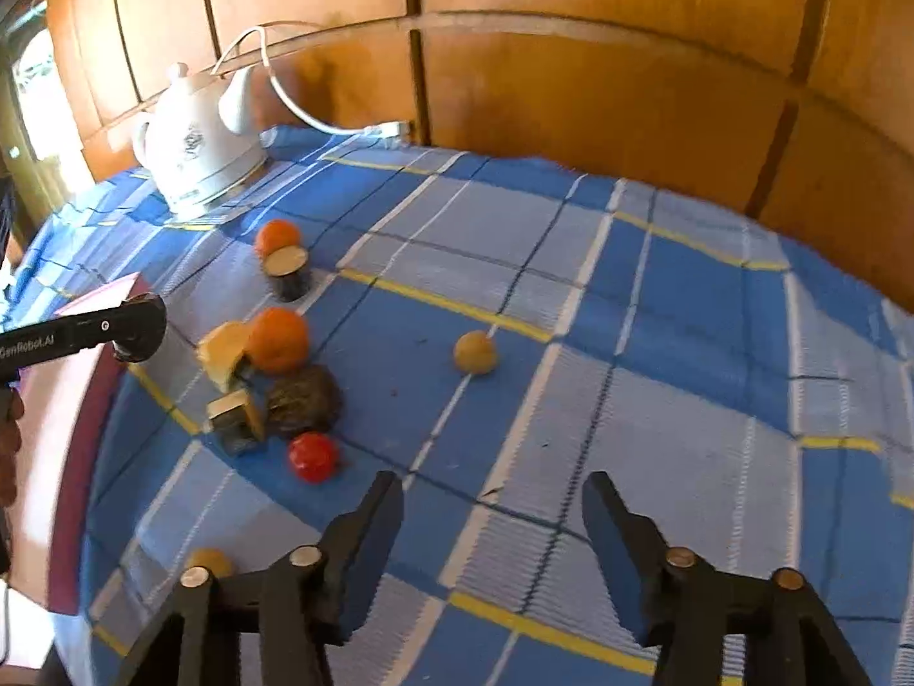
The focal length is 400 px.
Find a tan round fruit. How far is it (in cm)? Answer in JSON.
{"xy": [473, 351], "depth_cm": 21.7}
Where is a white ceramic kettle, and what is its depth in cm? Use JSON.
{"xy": [197, 145], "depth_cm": 29.0}
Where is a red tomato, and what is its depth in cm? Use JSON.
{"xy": [312, 450], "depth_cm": 17.6}
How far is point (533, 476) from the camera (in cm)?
18.9
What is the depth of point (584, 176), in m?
0.353
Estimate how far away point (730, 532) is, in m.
0.166
